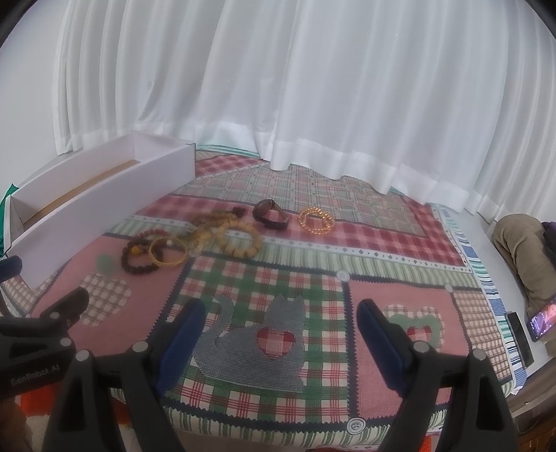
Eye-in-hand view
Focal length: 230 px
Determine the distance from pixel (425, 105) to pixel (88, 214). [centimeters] Somewhere around 86.7 centimeters.
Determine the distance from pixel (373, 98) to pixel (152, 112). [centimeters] Somewhere around 74.4 centimeters.
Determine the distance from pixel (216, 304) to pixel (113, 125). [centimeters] Somewhere around 90.2 centimeters.
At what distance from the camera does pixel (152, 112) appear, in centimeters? 65.9 centimeters, roughly.
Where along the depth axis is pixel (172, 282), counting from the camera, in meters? Roughly 0.296 meters.
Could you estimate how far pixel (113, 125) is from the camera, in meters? Depth: 0.686 meters.
